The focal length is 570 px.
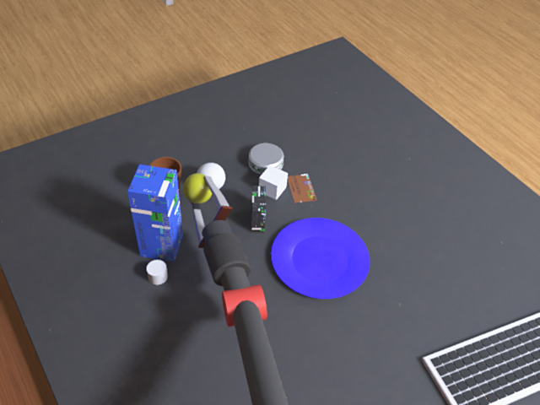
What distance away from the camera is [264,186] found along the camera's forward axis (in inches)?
49.00

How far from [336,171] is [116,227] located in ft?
1.770

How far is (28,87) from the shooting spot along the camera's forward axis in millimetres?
2588

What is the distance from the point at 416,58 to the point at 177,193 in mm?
2142

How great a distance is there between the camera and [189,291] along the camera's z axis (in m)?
1.146

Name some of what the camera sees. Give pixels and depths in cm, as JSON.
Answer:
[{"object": "can", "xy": [265, 158], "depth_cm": 136.1}, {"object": "cube", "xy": [273, 181], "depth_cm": 129.4}]

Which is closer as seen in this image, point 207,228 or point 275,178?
point 207,228

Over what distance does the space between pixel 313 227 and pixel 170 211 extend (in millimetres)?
340

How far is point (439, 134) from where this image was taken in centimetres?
150.6

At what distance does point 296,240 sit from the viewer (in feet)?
4.064

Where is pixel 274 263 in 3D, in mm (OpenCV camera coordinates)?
(10, 128, 1186)

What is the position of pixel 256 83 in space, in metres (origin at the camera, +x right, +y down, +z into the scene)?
(-0.037, -0.337, 1.606)

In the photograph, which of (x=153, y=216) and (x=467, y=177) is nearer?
(x=153, y=216)

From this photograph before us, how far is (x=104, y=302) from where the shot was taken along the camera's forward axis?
111.9 cm

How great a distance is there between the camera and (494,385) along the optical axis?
1032 millimetres

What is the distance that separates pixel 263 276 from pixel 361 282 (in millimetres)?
203

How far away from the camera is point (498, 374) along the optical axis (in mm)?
1047

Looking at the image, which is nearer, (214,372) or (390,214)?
(214,372)
